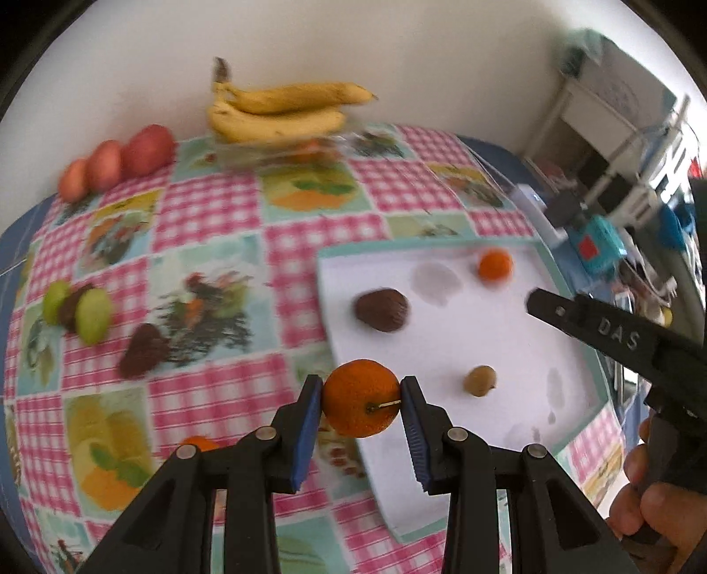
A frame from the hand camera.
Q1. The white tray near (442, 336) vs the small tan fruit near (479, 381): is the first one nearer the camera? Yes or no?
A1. No.

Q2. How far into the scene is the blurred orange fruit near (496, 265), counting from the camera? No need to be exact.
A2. Roughly 25 centimetres.

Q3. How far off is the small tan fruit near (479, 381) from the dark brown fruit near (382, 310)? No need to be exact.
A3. 10 centimetres or so.

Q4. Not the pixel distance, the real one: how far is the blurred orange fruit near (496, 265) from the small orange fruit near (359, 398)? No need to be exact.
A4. Around 22 centimetres.

